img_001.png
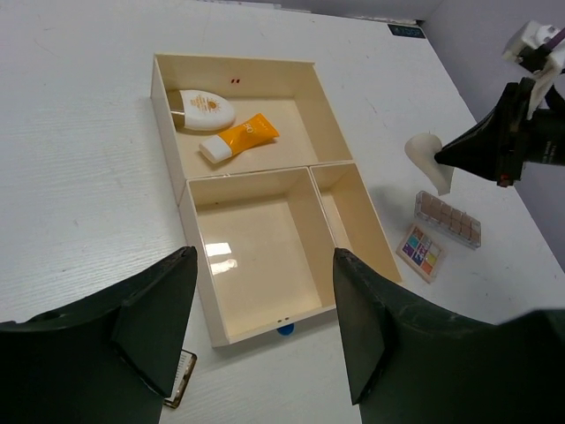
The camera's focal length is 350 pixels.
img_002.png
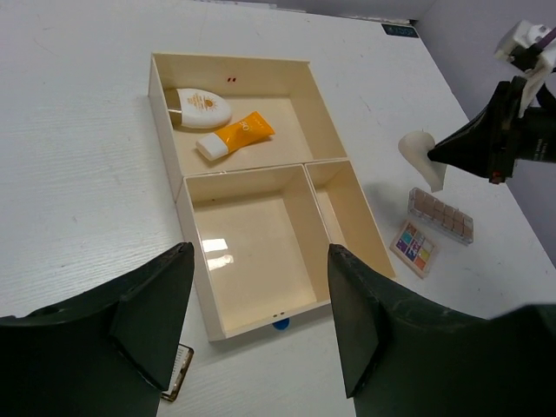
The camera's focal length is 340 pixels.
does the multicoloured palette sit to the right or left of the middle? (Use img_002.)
right
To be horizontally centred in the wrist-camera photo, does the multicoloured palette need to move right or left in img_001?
left
